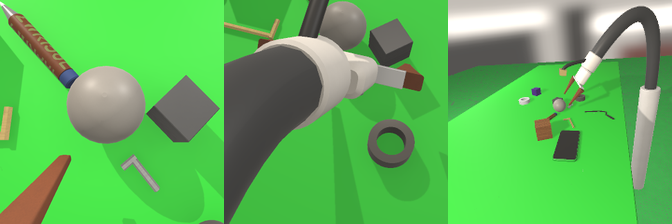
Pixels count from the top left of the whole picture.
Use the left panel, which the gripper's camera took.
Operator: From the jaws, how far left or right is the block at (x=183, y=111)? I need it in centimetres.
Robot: right 2.5 centimetres
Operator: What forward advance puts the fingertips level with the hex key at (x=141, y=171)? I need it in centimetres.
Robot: 2.0 centimetres
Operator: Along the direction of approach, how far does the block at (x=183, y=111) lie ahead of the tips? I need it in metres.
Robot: 0.026 metres
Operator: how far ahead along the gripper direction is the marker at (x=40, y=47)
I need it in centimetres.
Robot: 6.6 centimetres
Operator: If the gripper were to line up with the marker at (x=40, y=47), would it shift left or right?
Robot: left
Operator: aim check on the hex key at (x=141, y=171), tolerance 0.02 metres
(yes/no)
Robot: no
